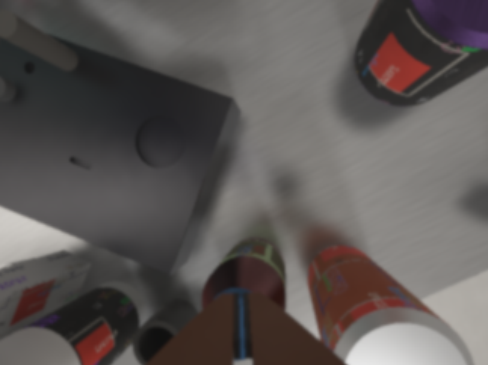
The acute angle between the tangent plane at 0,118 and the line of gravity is 90 degrees.
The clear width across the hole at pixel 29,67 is 0.9 cm.
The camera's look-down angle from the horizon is 83 degrees.
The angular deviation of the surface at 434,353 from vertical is 90 degrees.
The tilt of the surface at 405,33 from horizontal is 90 degrees.
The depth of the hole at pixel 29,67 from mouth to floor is 0.5 cm.
